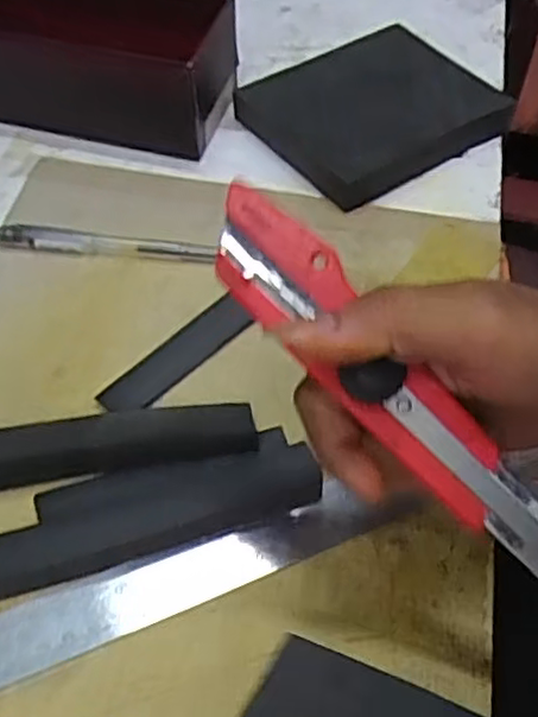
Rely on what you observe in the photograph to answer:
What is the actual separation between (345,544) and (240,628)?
0.059m

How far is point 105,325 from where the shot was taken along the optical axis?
0.409m

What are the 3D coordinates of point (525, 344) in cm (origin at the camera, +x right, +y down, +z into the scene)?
(7.9, -0.4, 22.8)

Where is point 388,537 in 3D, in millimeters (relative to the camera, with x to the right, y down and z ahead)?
(54, 80, 326)

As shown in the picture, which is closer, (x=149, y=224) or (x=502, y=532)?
(x=502, y=532)

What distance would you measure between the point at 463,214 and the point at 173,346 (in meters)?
0.204

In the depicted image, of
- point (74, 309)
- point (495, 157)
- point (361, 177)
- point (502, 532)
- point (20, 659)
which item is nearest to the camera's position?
point (502, 532)

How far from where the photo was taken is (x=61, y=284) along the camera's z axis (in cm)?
43.4

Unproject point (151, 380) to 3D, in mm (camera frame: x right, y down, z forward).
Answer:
(-59, 12, 384)

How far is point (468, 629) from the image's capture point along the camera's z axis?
29.9 cm

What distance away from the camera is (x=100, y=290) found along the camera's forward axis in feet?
1.415

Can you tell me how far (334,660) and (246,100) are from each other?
383 mm

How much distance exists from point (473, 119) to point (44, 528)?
1.201 feet

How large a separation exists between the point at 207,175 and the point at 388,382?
0.297 m

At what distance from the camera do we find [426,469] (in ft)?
0.824

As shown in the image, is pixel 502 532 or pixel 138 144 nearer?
pixel 502 532

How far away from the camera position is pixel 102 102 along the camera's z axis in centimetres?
50.6

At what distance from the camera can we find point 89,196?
483mm

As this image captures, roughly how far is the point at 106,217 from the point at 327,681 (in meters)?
0.308

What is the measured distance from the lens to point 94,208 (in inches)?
18.65

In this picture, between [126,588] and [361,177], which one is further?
[361,177]

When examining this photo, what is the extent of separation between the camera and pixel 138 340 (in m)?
0.400

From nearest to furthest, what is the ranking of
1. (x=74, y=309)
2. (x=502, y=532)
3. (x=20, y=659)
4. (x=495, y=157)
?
(x=502, y=532) → (x=20, y=659) → (x=74, y=309) → (x=495, y=157)
